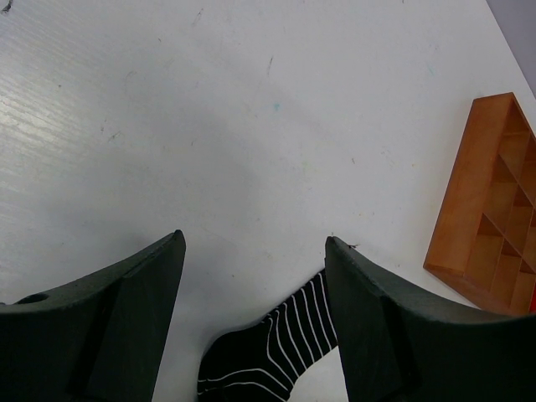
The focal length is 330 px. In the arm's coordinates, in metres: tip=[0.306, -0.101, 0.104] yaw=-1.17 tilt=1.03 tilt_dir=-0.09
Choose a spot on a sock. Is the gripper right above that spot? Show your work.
Sock: at (255, 363)
Going straight down, the gripper lands at: (175, 225)
Gap right in the picture ≈ 0.068 m
Gap up in the picture ≈ -0.117 m
Picture right, in the arm's axes = (cos(yaw), sin(yaw)) = (cos(-1.17), sin(-1.17)) = (0.390, -0.921)
Picture up, in the arm's axes = (-sin(yaw), cos(yaw)) = (0.921, 0.390)
Move = gap right * picture right + gap up * picture up = 0.068 * (0.390, -0.921) + (-0.117) * (0.921, 0.390) = (-0.081, -0.108) m
Goal = tip + move = (0.306, -0.101) + (-0.081, -0.108) = (0.225, -0.209) m
Length of the move = sqrt((-0.081)^2 + (-0.108)^2) = 0.135 m
Lined up (within 0.02 m)? 0.135 >= 0.02, so no
